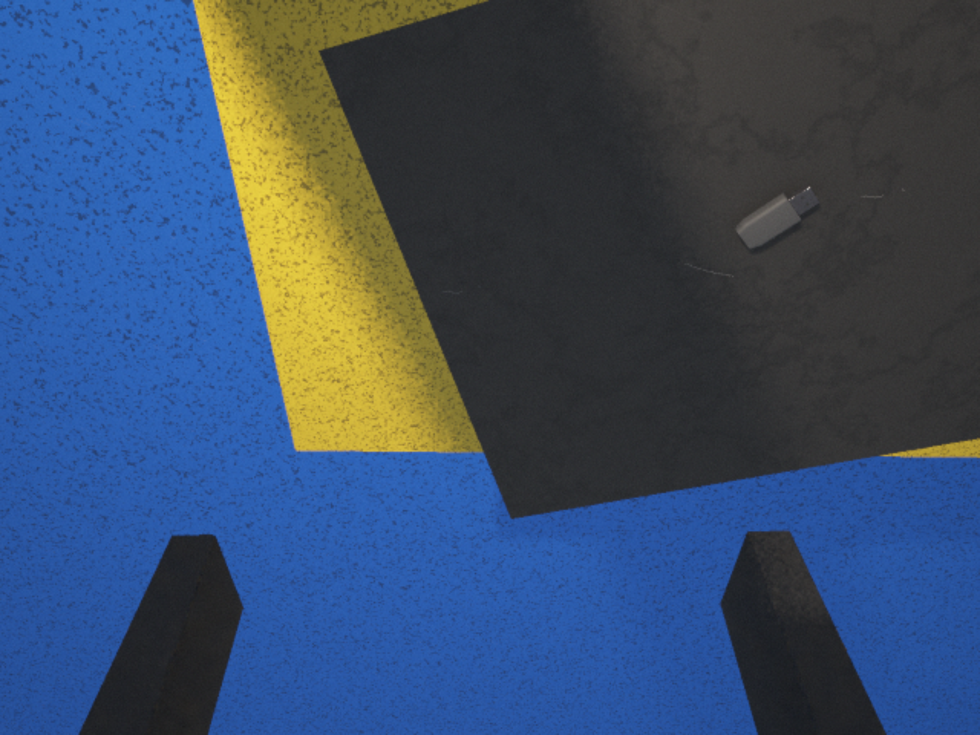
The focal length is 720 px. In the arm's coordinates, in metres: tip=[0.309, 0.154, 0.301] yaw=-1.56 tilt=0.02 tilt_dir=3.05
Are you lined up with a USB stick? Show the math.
USB stick: pixel (775, 216)
Where the gripper would land: (481, 28)
Error right in the picture ≈ 0.155 m
Error up in the picture ≈ -0.091 m
Picture right, in the arm's axes = (cos(yaw), sin(yaw)) = (cos(-1.56), sin(-1.56)) = (0.011, -1.000)
Picture up, in the arm's axes = (-sin(yaw), cos(yaw)) = (1.000, 0.011)
Move = error right · picture right + error up · picture up = 0.155 · (0.011, -1.000) + (-0.091) · (1.000, 0.011) = (-0.089, -0.156) m
Goal = tip + move = (0.309, 0.154) + (-0.089, -0.156) = (0.220, -0.002) m
Distance to move = √((-0.089)² + (-0.156)²) = 0.180 m
Lined up (within 0.02 m)? 0.180 ≥ 0.02, so no
